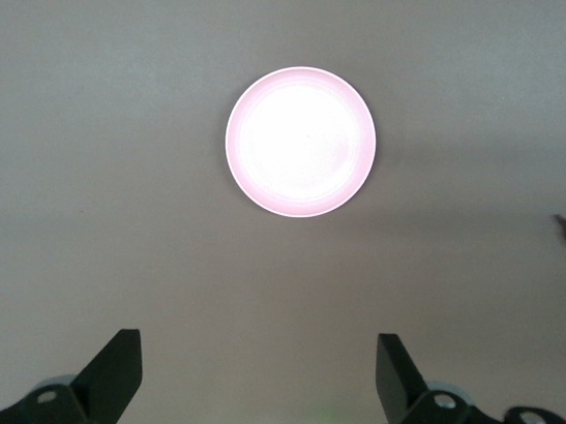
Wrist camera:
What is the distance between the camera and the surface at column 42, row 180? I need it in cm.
58.1 cm
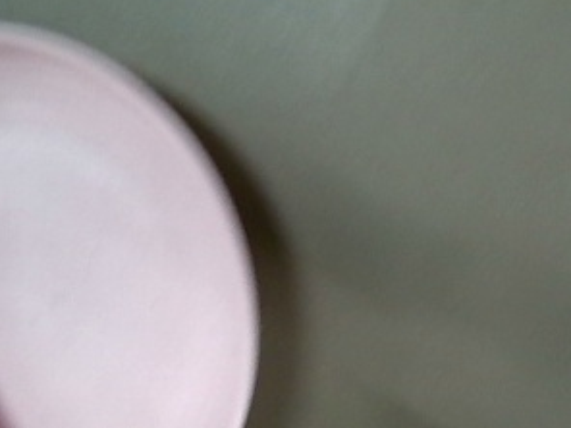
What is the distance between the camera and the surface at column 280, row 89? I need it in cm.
26.5 cm
